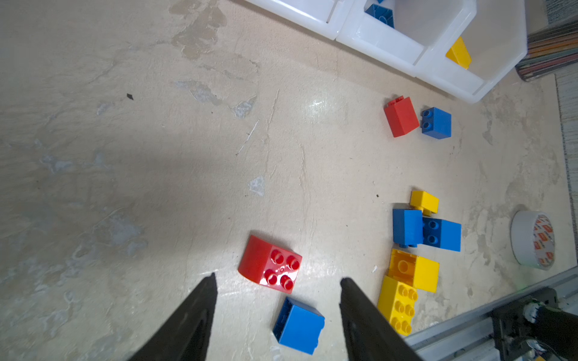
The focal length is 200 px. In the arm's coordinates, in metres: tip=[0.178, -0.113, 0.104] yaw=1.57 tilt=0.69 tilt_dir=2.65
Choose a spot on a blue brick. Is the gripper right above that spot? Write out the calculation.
Blue brick: pixel (442, 232)
Where the gripper would land: (238, 248)
Offset right in the image ≈ 0.233 m
Offset up in the image ≈ 0.004 m
Image right, in the arm's axes = (cos(yaw), sin(yaw)) = (cos(1.57), sin(1.57)) = (0.001, 1.000)
Image up, in the arm's axes = (-sin(yaw), cos(yaw)) = (-1.000, 0.001)
Move = offset right × image right + offset up × image up = 0.233 × (0.001, 1.000) + 0.004 × (-1.000, 0.001) = (-0.004, 0.233) m
Target = tip + move = (0.178, -0.113) + (-0.004, 0.233) = (0.174, 0.120) m
Length of the move = √((-0.004)² + 0.233²) = 0.233 m
Lined up (within 0.02 m)? 0.233 ≥ 0.02, so no
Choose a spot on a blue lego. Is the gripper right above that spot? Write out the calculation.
Blue lego: pixel (299, 325)
Where the gripper would land: (238, 248)
Offset right in the image ≈ 0.054 m
Offset up in the image ≈ -0.064 m
Image right, in the arm's axes = (cos(yaw), sin(yaw)) = (cos(1.57), sin(1.57)) = (0.001, 1.000)
Image up, in the arm's axes = (-sin(yaw), cos(yaw)) = (-1.000, 0.001)
Move = offset right × image right + offset up × image up = 0.054 × (0.001, 1.000) + (-0.064) × (-1.000, 0.001) = (0.064, 0.054) m
Target = tip + move = (0.178, -0.113) + (0.064, 0.054) = (0.242, -0.059) m
Length of the move = √(0.064² + 0.054²) = 0.084 m
Lined up (within 0.02 m)? 0.084 ≥ 0.02, so no
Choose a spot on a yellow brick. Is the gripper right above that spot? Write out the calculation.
Yellow brick: pixel (398, 296)
Where the gripper would land: (238, 248)
Offset right in the image ≈ 0.172 m
Offset up in the image ≈ -0.058 m
Image right, in the arm's axes = (cos(yaw), sin(yaw)) = (cos(1.57), sin(1.57)) = (0.001, 1.000)
Image up, in the arm's axes = (-sin(yaw), cos(yaw)) = (-1.000, 0.001)
Move = offset right × image right + offset up × image up = 0.172 × (0.001, 1.000) + (-0.058) × (-1.000, 0.001) = (0.058, 0.172) m
Target = tip + move = (0.178, -0.113) + (0.058, 0.172) = (0.236, 0.059) m
Length of the move = √(0.058² + 0.172²) = 0.182 m
Lined up (within 0.02 m)? 0.182 ≥ 0.02, so no
